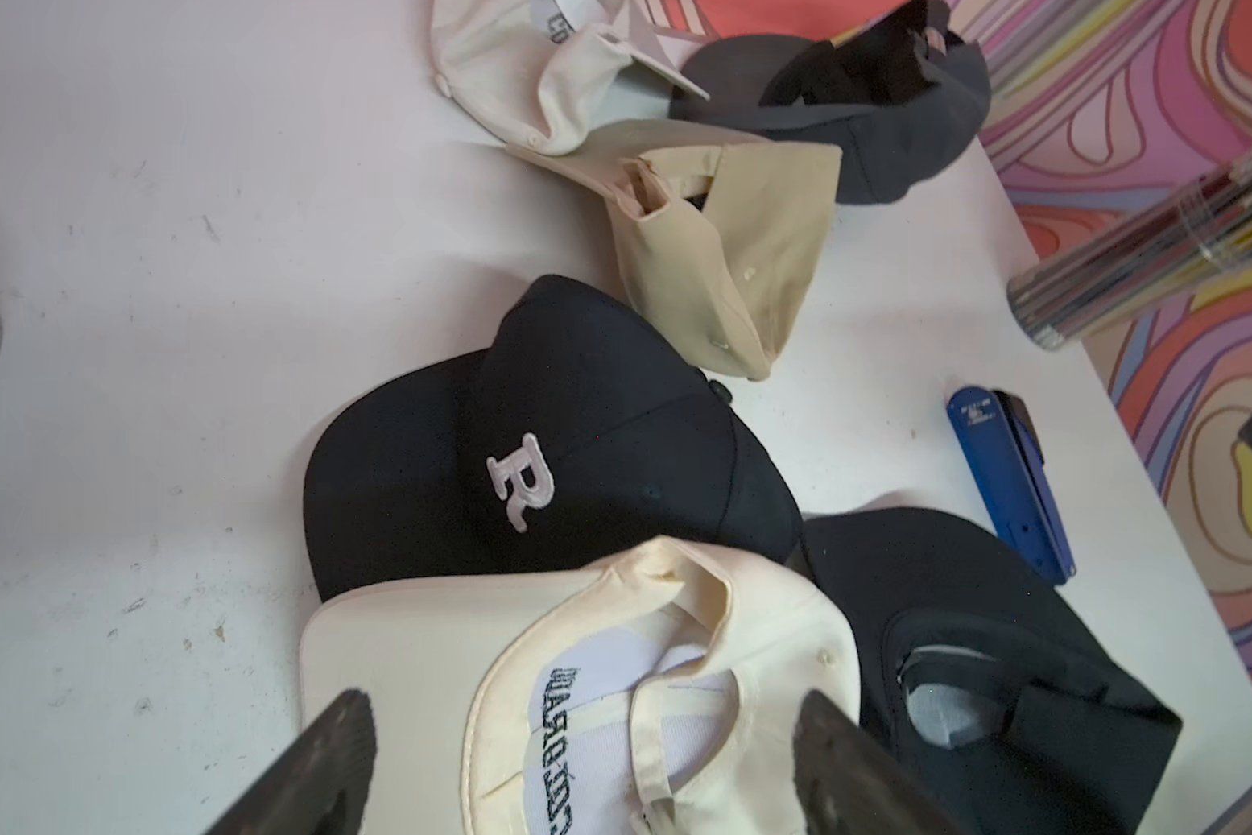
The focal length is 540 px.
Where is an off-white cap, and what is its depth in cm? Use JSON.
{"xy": [538, 32], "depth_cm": 41.6}
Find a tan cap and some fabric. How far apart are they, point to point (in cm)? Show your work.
Tan cap: at (715, 264), depth ≈ 28.7 cm
Fabric: at (559, 445), depth ≈ 23.2 cm
Gap across the image ≈ 11.9 cm
Depth gap = 28.7 − 23.2 = 5.5 cm
Distance = √(gap across the image² + depth gap²) = √(11.9² + 5.5²) = 13.1 cm
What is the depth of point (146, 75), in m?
0.307
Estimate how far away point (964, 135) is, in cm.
40.5
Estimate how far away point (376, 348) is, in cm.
30.5
